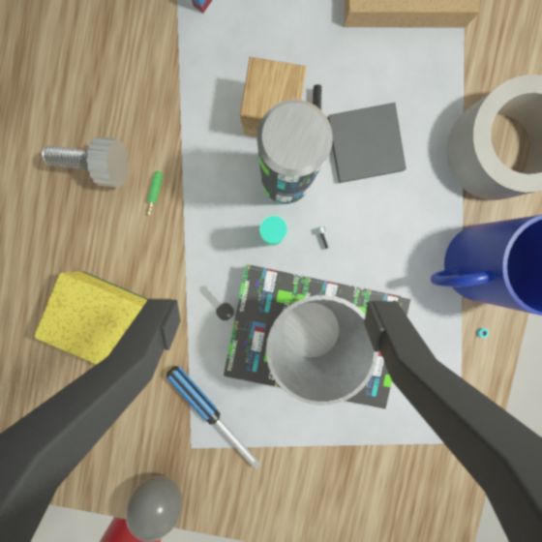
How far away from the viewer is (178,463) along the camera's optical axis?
1.236ft

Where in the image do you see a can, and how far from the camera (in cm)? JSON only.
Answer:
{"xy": [292, 149], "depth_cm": 22.8}

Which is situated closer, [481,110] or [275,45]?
[481,110]

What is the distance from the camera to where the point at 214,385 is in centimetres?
37.2

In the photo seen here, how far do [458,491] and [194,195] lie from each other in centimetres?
44.9

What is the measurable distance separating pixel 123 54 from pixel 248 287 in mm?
285

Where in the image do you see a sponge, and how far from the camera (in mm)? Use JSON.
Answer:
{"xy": [87, 315], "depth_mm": 329}

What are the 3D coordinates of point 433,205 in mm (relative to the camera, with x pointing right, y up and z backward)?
(178, 72, -363)

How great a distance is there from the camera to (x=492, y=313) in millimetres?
369

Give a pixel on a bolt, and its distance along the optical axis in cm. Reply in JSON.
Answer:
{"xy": [323, 237], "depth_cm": 35.6}

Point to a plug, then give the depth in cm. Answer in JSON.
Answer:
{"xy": [154, 190], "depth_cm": 35.3}

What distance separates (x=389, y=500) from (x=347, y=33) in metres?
0.521

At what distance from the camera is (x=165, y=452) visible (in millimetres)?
376

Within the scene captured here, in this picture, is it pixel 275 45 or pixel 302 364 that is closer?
pixel 302 364

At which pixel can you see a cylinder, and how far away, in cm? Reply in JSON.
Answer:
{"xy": [273, 229], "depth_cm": 28.5}

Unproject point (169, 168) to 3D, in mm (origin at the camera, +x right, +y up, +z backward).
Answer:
(-110, 112, -361)

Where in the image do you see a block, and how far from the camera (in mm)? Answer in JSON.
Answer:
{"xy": [268, 89], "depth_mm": 304}

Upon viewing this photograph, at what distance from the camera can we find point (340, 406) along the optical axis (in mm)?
373

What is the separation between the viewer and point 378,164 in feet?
1.151

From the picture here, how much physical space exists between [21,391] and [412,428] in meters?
0.443

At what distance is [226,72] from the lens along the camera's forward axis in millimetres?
356

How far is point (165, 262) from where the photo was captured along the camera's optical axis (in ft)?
1.201
